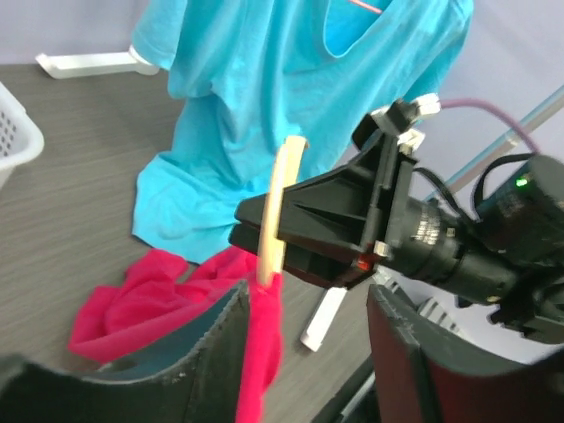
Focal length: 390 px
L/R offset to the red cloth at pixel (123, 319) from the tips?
22.2 centimeters to the left to line up with the red cloth.
